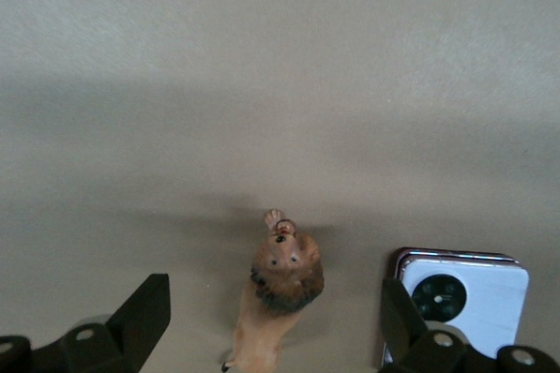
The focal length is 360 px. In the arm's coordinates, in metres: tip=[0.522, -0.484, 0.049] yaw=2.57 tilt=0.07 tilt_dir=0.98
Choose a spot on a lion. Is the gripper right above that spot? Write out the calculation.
Lion: at (274, 304)
Spot straight below the gripper: (276, 300)
Gap right in the image ~ -0.001 m
Gap up in the image ~ -0.001 m
Image right, in the arm's axes = (cos(yaw), sin(yaw)) = (cos(2.57), sin(2.57)) = (-0.841, 0.541)
Image up, in the arm's axes = (-sin(yaw), cos(yaw)) = (-0.541, -0.841)
Move = gap right * image right + gap up * image up = -0.001 * (-0.841, 0.541) + (-0.001) * (-0.541, -0.841) = (0.001, 0.000) m
Target = tip + move = (0.522, -0.484) + (0.001, 0.000) = (0.523, -0.484) m
Length of the move = sqrt(0.001**2 + 0.000**2) = 0.001 m
Lined up (within 0.02 m)? 0.001 < 0.02, so yes
